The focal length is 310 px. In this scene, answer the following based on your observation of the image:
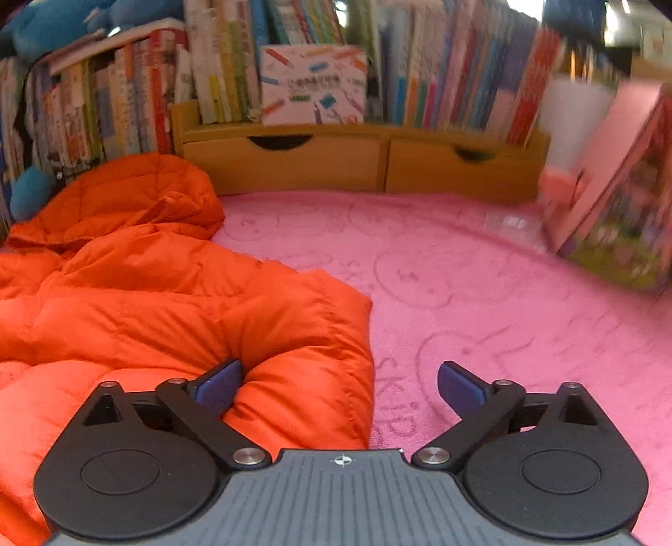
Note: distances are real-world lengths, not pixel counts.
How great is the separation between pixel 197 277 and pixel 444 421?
0.519ft

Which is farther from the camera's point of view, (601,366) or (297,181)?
(297,181)

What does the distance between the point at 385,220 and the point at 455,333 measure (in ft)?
0.53

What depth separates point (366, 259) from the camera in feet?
0.85

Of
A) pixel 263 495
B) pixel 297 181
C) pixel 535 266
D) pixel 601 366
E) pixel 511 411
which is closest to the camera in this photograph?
pixel 263 495

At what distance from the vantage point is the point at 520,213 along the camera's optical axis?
0.35 m

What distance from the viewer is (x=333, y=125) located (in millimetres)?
314

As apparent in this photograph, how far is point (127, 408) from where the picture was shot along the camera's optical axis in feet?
0.21

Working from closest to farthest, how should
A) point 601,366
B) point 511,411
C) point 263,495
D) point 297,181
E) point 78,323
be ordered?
point 263,495
point 511,411
point 78,323
point 601,366
point 297,181

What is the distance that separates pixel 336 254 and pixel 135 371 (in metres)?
0.18

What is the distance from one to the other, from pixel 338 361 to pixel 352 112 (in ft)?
0.96

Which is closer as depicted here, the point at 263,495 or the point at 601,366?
the point at 263,495

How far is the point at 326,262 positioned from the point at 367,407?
0.15m

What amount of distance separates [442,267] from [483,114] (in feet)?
0.88

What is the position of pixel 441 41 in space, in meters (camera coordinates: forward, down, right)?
(0.279, -0.305, 0.119)

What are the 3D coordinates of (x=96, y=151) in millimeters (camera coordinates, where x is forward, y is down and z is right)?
(299, -192, -341)

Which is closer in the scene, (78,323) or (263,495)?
(263,495)

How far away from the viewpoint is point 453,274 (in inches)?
9.76

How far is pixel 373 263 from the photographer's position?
0.841ft

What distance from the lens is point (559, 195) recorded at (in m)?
0.28

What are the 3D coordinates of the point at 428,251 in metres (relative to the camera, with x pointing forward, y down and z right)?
(0.274, -0.036, 0.077)

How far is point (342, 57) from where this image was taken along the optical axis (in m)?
0.27

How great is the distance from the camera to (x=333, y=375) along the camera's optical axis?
0.383 feet
